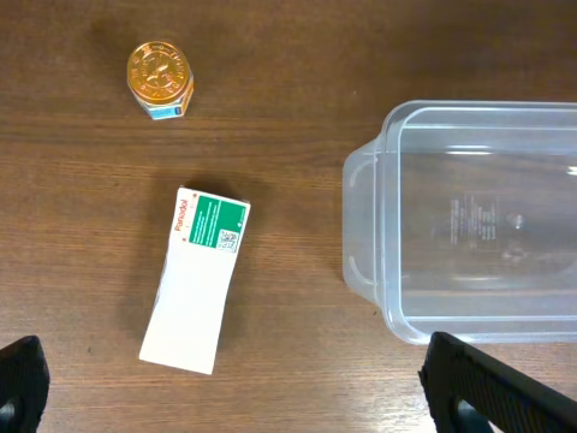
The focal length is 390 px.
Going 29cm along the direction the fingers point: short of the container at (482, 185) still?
No
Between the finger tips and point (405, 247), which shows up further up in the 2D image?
Point (405, 247)
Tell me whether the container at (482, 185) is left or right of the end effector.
Right
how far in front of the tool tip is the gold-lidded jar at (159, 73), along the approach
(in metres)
0.190m
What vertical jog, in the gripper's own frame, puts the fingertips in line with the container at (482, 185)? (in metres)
Down 0.044m
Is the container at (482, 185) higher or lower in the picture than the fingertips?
Higher
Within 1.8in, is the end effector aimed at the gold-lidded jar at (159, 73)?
No
